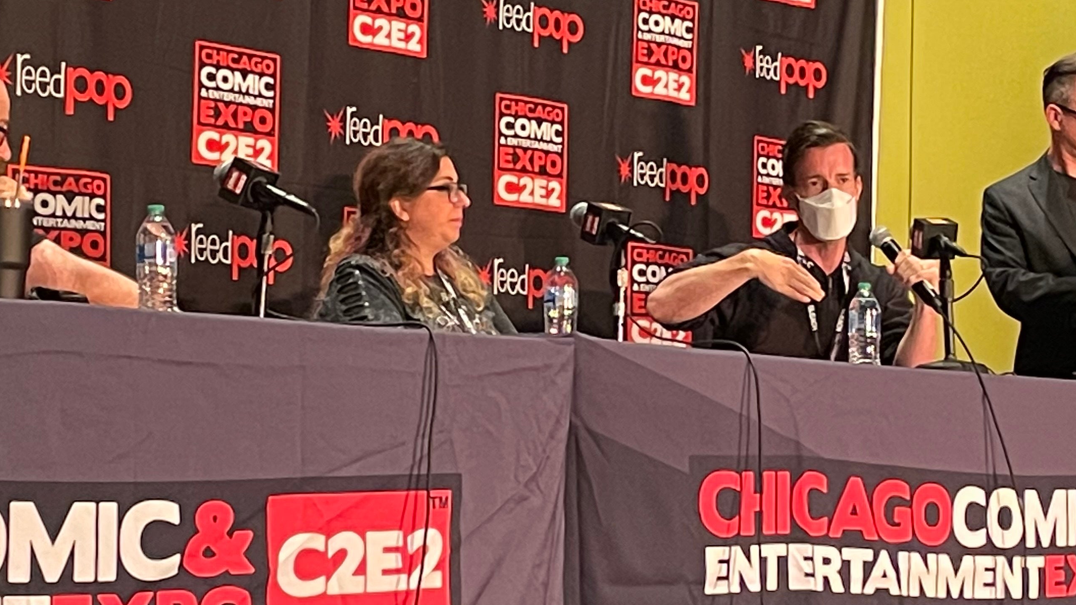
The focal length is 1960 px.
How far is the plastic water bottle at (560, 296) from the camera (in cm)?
476.6
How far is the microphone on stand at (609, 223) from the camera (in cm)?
403.9
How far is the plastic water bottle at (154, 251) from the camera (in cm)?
387.7
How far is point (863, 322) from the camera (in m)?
4.230
